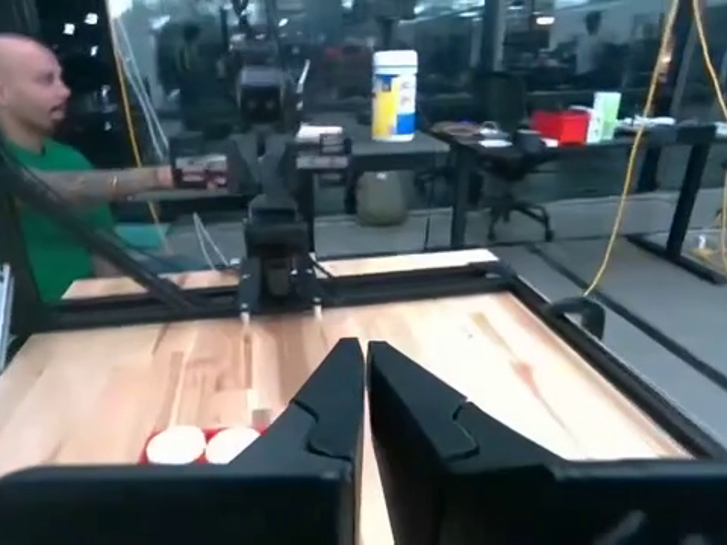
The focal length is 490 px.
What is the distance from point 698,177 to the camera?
3139 millimetres

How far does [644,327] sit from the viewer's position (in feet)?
8.204

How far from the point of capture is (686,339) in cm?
241.8

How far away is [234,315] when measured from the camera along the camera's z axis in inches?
28.42

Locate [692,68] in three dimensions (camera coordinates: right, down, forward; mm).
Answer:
(2336, -1453, 3661)

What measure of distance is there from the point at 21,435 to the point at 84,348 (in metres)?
0.168

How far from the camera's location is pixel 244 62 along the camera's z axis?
498 millimetres

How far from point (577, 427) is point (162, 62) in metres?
3.548

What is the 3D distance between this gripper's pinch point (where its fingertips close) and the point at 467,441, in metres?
0.047

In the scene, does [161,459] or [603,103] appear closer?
[161,459]

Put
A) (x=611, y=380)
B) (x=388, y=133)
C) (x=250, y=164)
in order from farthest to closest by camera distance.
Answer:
1. (x=388, y=133)
2. (x=611, y=380)
3. (x=250, y=164)

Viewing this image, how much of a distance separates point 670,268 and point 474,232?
3.975ft

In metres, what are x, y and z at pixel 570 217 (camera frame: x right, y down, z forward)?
(1.510, -0.407, 3.730)

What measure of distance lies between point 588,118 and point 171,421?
247.8 centimetres

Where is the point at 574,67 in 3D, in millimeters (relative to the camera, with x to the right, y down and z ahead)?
(1536, -1504, 3701)

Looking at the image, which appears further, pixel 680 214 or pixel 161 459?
pixel 680 214

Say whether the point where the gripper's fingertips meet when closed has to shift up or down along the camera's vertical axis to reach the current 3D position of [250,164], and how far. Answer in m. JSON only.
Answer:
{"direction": "up", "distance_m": 0.121}

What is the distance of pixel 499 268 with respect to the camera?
2.790 ft

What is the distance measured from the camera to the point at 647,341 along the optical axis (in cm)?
240.2

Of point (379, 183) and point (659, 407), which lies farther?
point (379, 183)

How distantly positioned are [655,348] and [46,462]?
2.514 meters

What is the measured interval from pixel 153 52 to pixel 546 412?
3.546 metres

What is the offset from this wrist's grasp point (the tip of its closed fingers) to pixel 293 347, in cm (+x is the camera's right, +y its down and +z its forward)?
(-9.6, 8.1, 53.6)

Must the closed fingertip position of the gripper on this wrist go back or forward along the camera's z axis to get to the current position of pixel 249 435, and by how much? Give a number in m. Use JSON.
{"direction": "forward", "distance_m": 0.284}

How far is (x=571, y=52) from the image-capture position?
3.663 m

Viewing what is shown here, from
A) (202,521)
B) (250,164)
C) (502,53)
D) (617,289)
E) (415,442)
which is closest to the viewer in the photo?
(202,521)

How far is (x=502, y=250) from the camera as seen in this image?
3394 millimetres
